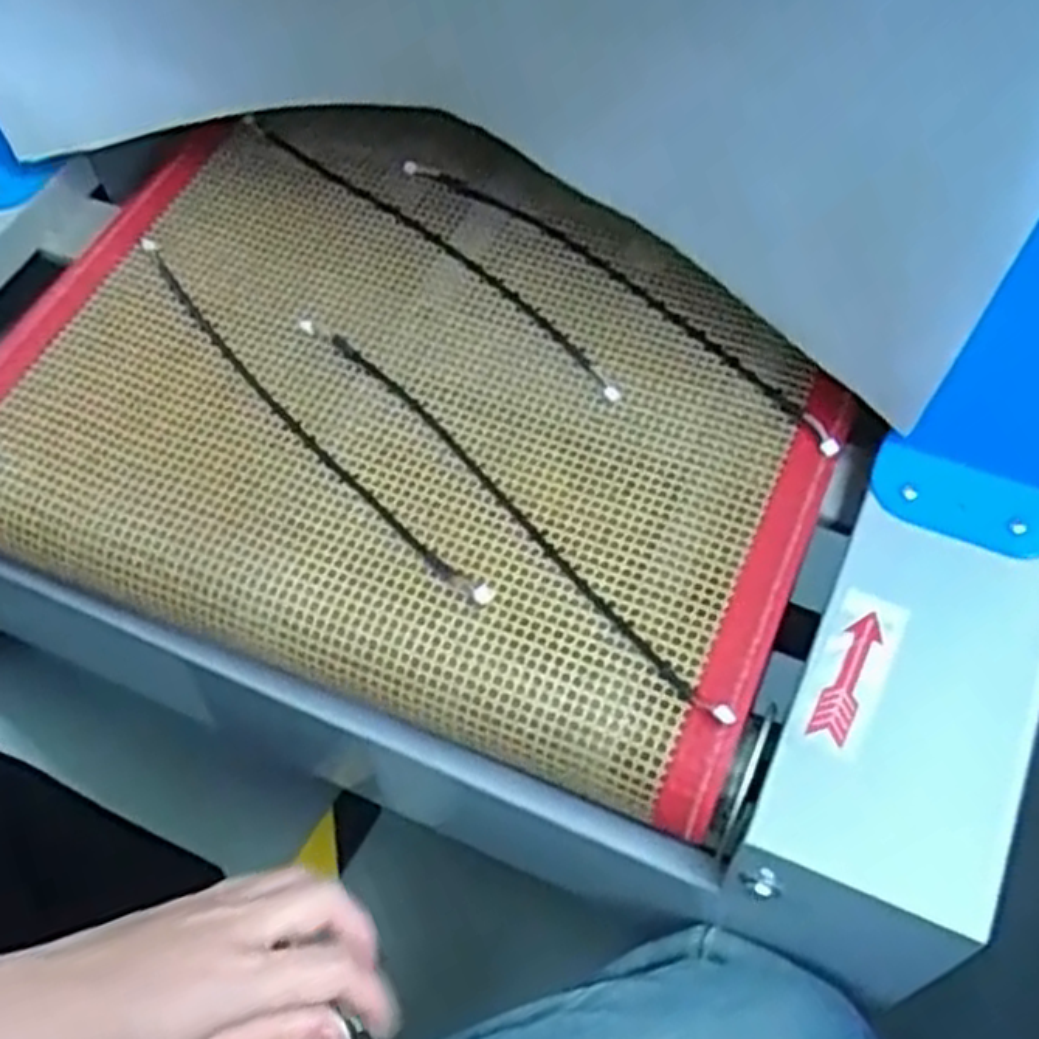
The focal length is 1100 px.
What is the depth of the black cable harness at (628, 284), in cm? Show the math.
Edge pixels: (413, 160), (840, 448)
Actual size ≈ 26.0 cm
Apparent size = sqrt((840 - 413)^2 + (448 - 160)^2) = 515 px
Depth = focal length * actual size / apparent size = 1100 * 26.0 / 515 = 55.5 cm
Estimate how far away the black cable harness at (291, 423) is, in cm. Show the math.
Edge pixels: (140, 248), (487, 606)
Actual size ≈ 23.2 cm
Apparent size = sqrt((487 - 140)^2 + (606 - 248)^2) = 499 px
Depth = focal length * actual size / apparent size = 1100 * 23.2 / 499 = 51.1 cm
